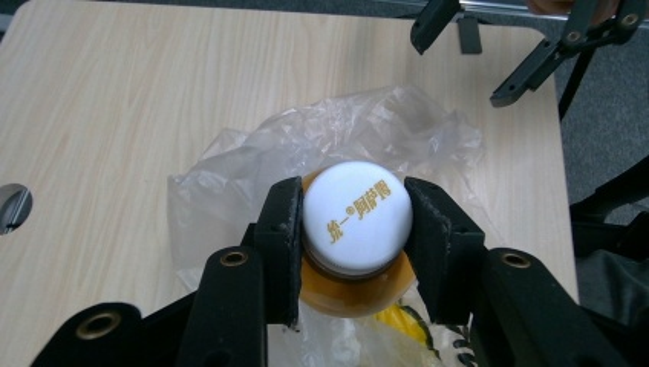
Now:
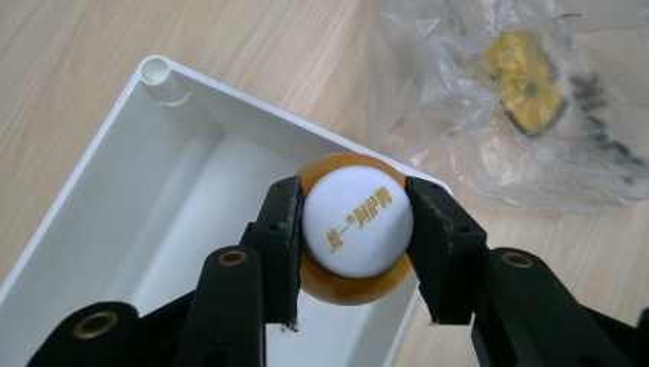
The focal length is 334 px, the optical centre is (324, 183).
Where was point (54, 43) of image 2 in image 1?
out of view
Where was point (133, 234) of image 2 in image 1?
out of view
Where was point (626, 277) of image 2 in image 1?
out of view
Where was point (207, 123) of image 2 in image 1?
out of view
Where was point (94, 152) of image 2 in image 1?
out of view
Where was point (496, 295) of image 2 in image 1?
on the gripper
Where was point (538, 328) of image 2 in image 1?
on the gripper
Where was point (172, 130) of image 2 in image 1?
out of view
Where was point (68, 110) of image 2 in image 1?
out of view
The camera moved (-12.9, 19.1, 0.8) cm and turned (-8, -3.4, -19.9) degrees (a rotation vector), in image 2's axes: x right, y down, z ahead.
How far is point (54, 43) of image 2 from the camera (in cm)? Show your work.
Same point in image 1: out of view, so can't triangulate
Depth by eye: about 28.4 cm
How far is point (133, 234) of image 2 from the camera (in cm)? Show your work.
Same point in image 1: out of view, so can't triangulate
Depth by eye: about 24.4 cm
